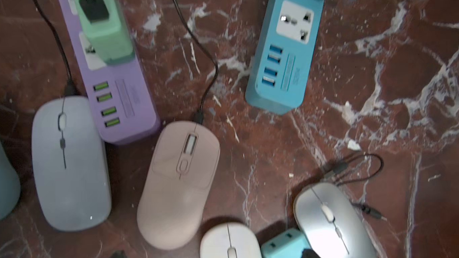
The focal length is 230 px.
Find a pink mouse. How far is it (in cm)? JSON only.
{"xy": [187, 148], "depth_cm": 19.9}
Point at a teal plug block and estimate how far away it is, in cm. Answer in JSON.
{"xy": [107, 33], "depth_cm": 15.4}
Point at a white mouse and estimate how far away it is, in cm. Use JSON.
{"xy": [69, 154], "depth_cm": 19.0}
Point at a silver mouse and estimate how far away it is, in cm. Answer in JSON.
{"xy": [328, 221], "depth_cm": 21.2}
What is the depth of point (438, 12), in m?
0.280
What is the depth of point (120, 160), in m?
0.219
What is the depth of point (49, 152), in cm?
18.9
